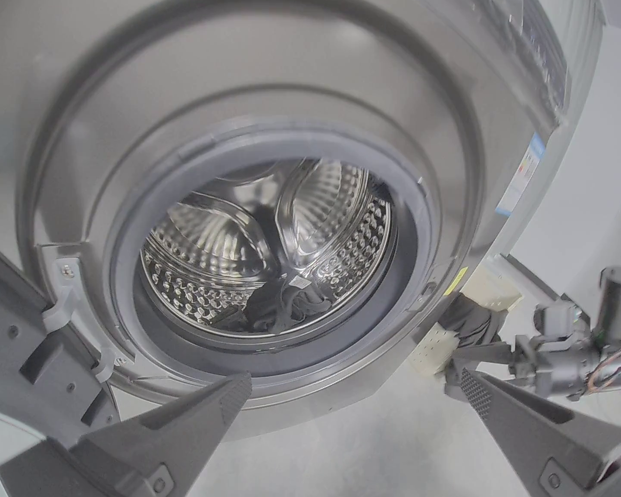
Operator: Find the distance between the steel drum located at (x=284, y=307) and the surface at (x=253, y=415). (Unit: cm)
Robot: ~21.4 cm
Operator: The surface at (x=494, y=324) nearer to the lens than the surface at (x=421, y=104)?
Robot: no
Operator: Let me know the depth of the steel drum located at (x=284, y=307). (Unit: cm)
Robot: Depth: 34.3 cm.
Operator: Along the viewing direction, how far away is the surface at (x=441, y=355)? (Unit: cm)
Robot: Depth: 57.3 cm.
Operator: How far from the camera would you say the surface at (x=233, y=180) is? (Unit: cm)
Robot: Roughly 40.3 cm from the viewpoint.
